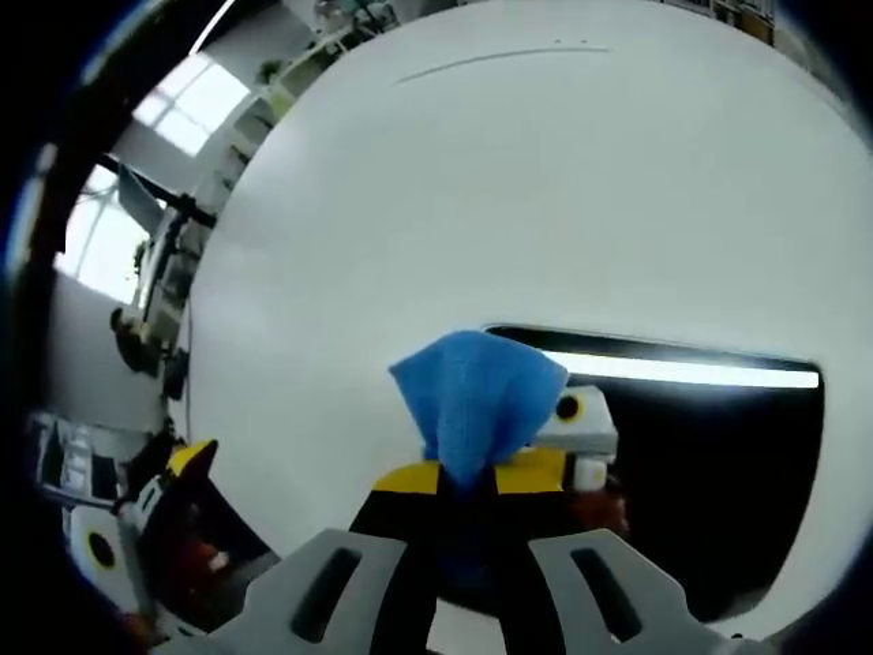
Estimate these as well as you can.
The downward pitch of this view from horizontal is 60 deg.
